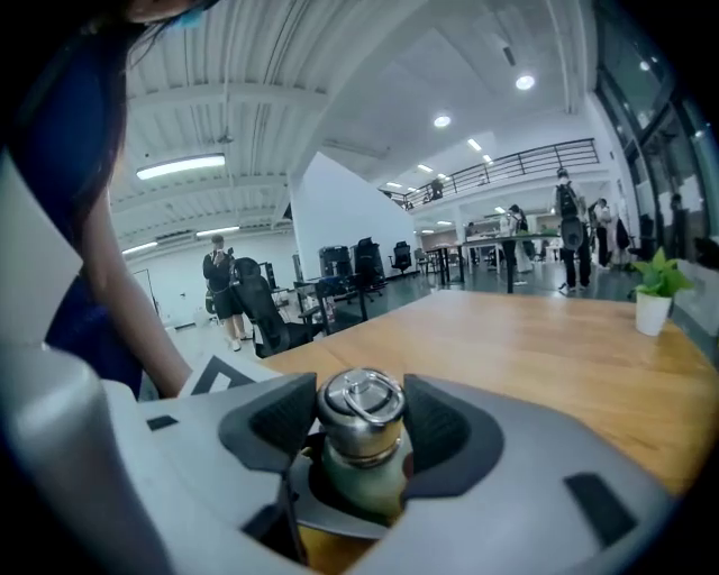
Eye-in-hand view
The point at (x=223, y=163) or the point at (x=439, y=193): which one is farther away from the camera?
The point at (x=439, y=193)

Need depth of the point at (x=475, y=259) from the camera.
3.93 m

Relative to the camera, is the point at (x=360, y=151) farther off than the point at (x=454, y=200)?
No

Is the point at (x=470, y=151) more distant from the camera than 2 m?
Yes

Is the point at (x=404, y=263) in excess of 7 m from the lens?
No

